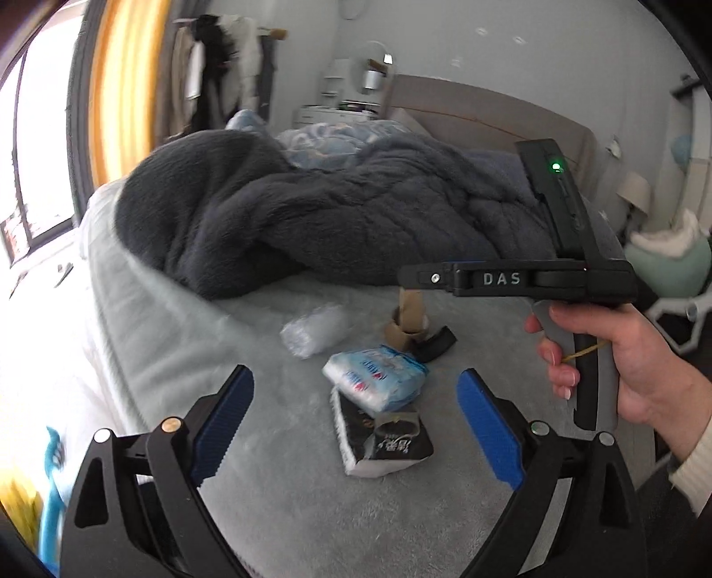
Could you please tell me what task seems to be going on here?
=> Picking up litter from a bed
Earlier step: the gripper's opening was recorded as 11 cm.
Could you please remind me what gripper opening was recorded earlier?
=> The gripper opening was recorded as 11 cm.
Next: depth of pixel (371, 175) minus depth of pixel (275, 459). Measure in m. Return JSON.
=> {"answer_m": 0.248}
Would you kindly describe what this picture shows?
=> A hand holds a black gripper device marked DAS over a grey-covered bed where a few wrappers and other scraps lie in front of a rumpled dark grey blanket, while another pair of jaws with blue pads reaches in from the bottom edge.
